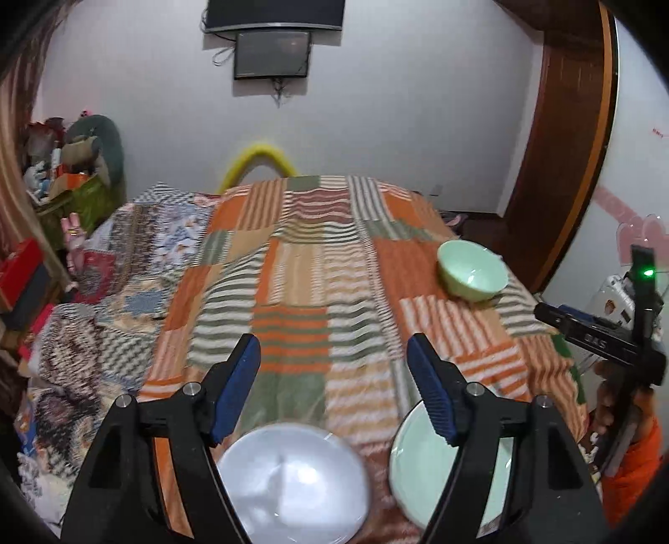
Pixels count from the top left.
additional distance the surface at (515,223) beyond the surface at (550,277)	0.78 m
larger camera distance the surface at (476,188) or the surface at (414,119)	The surface at (476,188)
lens-to-surface at (343,436) distance	0.25 m
foreground pick, the surface at (471,225) vs the surface at (421,200)	The surface at (421,200)
estimated 3D distance, the surface at (343,436) to the surface at (421,200)	0.81 m
